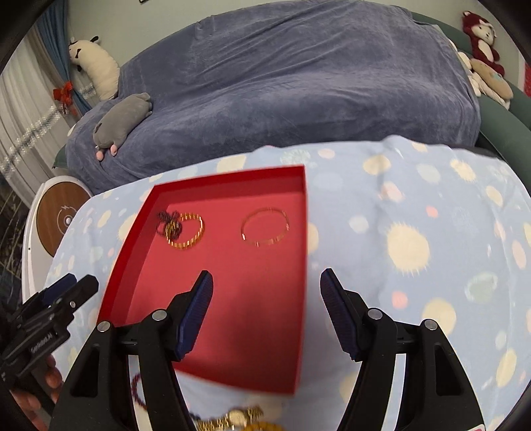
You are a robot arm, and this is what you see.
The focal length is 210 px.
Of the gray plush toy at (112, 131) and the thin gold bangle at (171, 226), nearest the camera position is the thin gold bangle.
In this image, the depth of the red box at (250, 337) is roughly 18.0 cm.
